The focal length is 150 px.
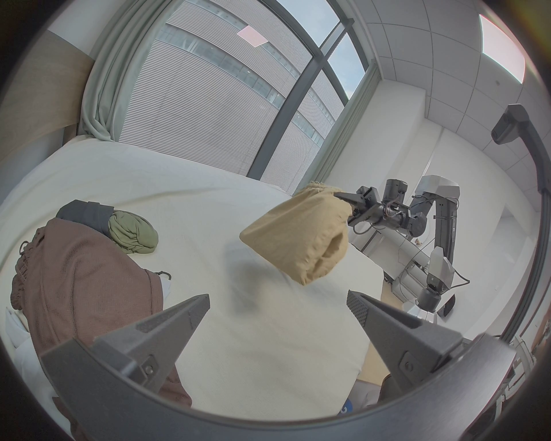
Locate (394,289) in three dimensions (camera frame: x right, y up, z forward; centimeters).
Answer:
(184.4, -106.1, 178.4)

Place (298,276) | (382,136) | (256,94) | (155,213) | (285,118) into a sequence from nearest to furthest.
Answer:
(298,276) → (155,213) → (256,94) → (285,118) → (382,136)

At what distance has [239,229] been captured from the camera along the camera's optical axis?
0.540m

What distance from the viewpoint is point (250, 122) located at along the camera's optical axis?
1.279 metres

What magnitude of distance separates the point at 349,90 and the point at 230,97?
1.820 metres

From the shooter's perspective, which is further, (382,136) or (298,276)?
(382,136)

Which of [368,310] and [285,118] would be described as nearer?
[368,310]

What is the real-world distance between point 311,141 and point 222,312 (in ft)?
6.782

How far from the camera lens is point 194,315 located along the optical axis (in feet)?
0.234

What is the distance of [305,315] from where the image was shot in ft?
1.130

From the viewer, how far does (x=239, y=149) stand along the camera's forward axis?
1.396m

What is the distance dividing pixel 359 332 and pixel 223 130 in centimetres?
159.9

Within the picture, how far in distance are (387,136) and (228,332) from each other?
8.462ft

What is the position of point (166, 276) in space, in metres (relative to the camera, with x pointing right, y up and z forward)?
(-0.221, -0.113, 0.250)

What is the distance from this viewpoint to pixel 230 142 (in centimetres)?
129.2

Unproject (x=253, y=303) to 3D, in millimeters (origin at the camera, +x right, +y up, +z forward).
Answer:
(-49, -187, 310)

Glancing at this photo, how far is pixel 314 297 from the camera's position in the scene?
421 mm

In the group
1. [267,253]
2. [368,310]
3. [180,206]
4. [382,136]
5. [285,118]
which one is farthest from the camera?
[382,136]

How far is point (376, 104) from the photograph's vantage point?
1.659 m

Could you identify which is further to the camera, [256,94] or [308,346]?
[256,94]

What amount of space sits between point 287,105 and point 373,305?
1776 mm

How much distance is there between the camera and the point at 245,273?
1.234ft

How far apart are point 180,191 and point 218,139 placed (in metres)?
0.910
